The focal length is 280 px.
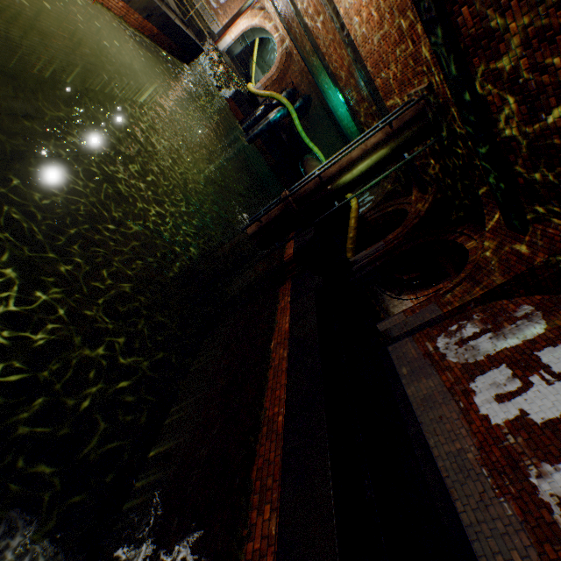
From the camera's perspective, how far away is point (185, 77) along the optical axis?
19.7 m

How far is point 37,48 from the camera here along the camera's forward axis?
8.49 meters

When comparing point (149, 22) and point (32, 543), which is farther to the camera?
point (149, 22)

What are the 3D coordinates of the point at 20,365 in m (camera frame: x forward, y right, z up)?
(5.66, -5.24, -1.71)

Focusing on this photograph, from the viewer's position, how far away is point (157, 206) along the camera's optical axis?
1328cm

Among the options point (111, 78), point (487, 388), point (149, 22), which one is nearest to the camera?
point (487, 388)

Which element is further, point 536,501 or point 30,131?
point 30,131

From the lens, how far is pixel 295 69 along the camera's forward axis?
68.7ft

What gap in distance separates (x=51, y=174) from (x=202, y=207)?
9027 mm

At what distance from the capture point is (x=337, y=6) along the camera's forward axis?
8039mm

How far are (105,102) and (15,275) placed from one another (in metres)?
10.1

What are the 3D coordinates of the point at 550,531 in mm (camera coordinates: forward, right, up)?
(3346, 3215, -2995)

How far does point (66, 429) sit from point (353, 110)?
15.6 meters

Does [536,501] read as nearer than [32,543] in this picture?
Yes

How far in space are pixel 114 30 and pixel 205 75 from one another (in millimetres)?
11376

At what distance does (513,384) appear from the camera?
4.79m

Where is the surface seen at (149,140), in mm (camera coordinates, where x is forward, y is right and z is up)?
(15516, -7249, 7734)

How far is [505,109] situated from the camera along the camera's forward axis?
4520mm

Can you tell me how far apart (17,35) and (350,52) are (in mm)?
9493

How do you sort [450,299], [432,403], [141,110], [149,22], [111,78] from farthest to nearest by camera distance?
1. [141,110]
2. [111,78]
3. [149,22]
4. [450,299]
5. [432,403]

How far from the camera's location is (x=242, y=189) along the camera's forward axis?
22.8 metres

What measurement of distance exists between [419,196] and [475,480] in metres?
9.37

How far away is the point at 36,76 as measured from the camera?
30.1ft
